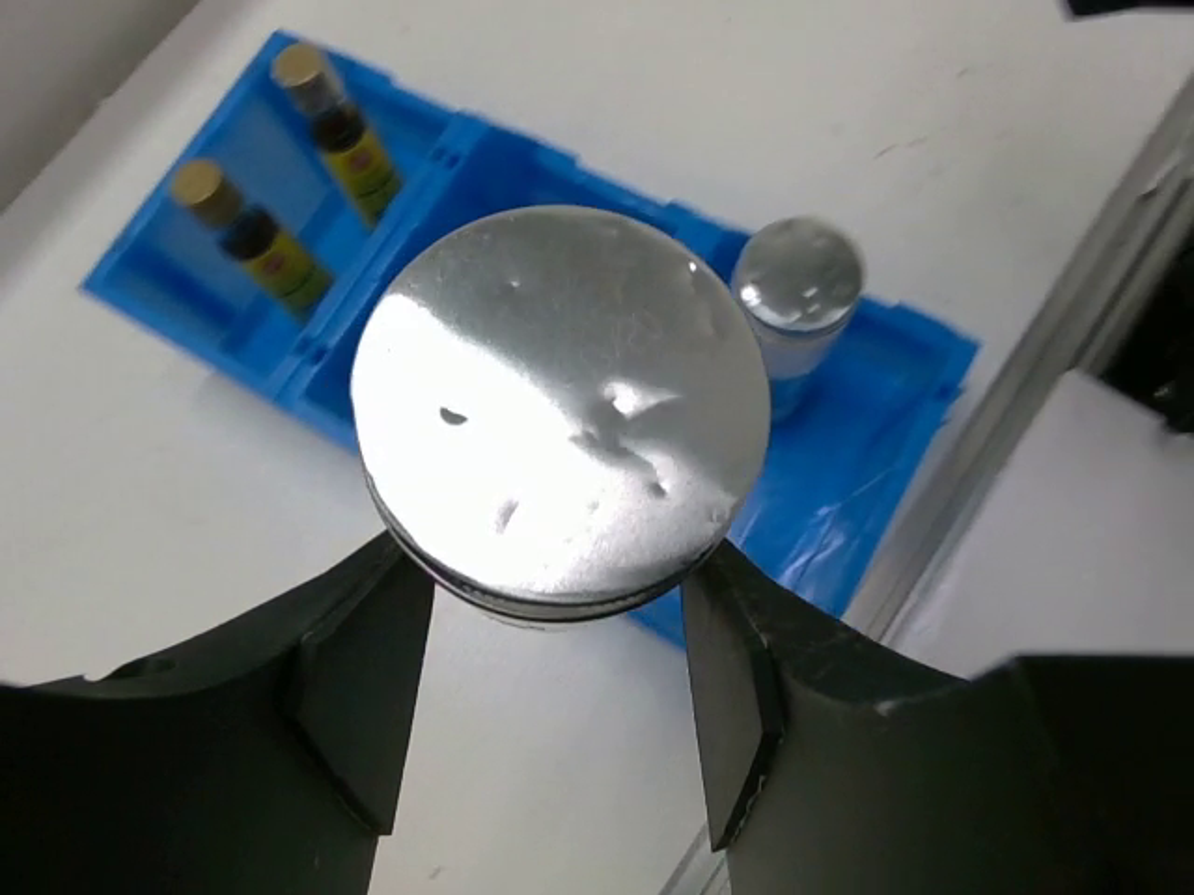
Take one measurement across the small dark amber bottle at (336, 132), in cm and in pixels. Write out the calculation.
Real size ≈ 3.1 cm
Opposite edges: (317, 145), (361, 116)
Size in pixels = √((361 − 317)² + (145 − 116)²) = 53 px
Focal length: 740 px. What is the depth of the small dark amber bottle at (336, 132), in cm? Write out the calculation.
Depth = focal length × real size / size in pixels = 740 × 3.1 / 53 = 43.3 cm
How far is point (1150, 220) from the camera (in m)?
0.479
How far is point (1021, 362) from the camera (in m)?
0.463
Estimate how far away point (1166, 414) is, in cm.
43.4
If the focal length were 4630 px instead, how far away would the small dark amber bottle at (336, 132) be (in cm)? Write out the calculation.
Depth = focal length × real size / size in pixels = 4630 × 3.1 / 53 = 270.8 cm
